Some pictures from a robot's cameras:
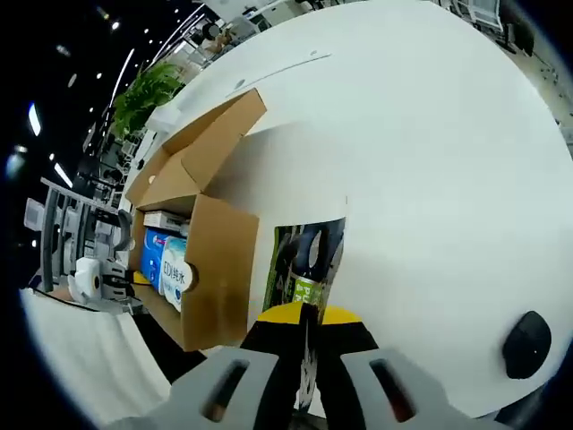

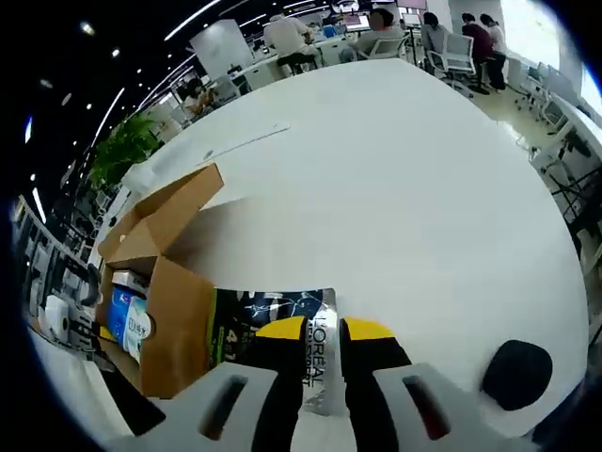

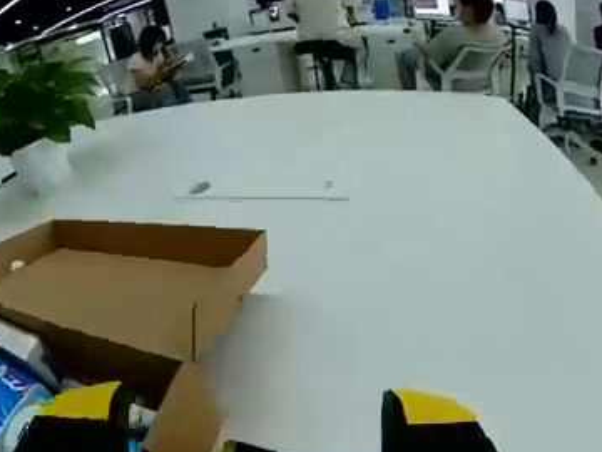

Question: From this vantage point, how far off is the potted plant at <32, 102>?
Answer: ~0.557 meters.

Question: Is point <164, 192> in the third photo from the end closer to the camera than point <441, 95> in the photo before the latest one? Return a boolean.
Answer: True

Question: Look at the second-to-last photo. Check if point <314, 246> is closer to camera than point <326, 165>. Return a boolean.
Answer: True

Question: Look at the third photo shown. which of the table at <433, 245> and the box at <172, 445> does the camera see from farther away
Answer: The table.

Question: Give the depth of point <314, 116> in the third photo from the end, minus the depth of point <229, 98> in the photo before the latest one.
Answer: -2.205 meters.

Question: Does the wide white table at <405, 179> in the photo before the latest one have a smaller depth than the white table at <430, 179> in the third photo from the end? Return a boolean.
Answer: False

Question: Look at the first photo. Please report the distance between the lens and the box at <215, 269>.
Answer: ~0.159 meters.

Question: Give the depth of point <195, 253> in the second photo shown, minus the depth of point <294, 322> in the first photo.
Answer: 0.181 meters.

